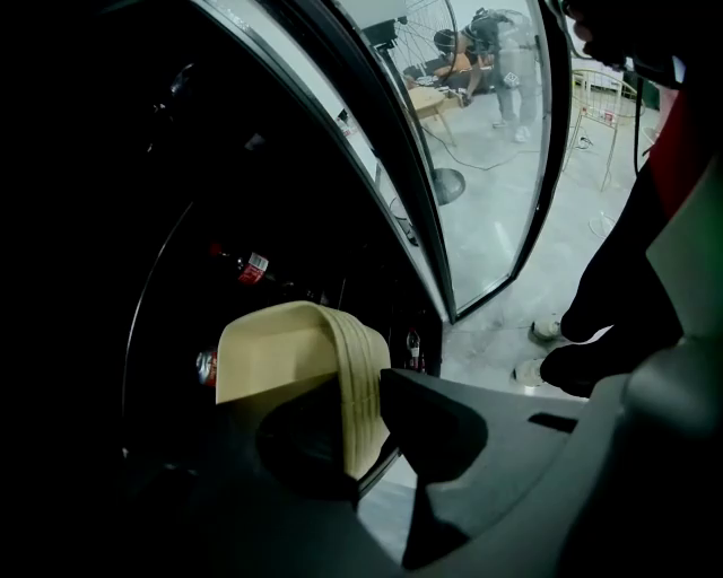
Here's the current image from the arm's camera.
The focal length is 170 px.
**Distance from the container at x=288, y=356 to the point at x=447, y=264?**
34.8 cm

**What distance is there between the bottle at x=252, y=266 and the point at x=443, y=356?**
85.7 cm

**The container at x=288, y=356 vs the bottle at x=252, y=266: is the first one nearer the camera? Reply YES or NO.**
YES

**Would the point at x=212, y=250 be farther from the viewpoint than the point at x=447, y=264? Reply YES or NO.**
NO

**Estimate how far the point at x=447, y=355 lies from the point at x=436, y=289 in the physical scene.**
46.7 cm

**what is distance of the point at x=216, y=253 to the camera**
21.3 cm

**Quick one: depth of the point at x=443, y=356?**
76.4 cm

